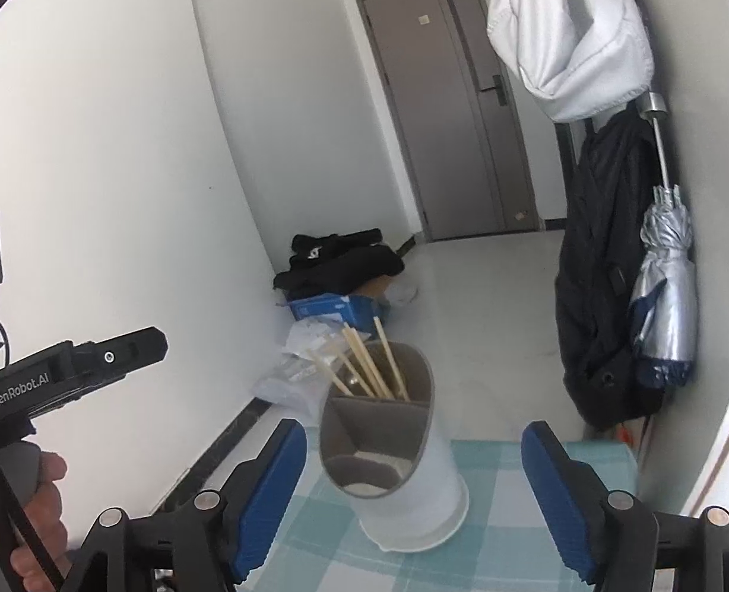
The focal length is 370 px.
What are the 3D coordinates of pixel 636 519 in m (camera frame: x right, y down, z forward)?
(0.057, 0.048, 0.051)

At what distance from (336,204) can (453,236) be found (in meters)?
1.068

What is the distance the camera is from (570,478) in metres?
0.071

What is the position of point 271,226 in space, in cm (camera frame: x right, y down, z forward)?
(-40.1, -29.7, 151.8)

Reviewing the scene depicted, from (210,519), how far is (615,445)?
39.4 cm

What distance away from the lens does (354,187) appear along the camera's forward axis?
2072mm

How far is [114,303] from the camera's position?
0.909 meters

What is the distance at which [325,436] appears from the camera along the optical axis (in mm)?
308

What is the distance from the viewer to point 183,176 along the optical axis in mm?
1123

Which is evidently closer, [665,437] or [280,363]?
[665,437]

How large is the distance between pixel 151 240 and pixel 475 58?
6.894ft

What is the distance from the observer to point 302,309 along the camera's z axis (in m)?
1.501

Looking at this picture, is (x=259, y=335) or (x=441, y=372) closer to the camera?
(x=441, y=372)

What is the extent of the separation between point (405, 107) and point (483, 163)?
0.671 metres

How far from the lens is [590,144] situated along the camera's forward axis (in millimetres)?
364

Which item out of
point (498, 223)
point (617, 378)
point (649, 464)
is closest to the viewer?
point (617, 378)

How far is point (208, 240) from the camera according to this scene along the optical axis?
121.6cm

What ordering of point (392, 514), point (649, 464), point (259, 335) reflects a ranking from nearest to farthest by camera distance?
point (392, 514)
point (649, 464)
point (259, 335)

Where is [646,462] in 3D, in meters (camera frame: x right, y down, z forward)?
(0.518, 0.307, 0.479)

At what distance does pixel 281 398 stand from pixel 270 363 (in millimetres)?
203

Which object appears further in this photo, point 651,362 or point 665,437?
point 665,437

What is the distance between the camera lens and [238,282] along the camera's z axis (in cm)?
132.0

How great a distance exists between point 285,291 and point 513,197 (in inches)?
64.92
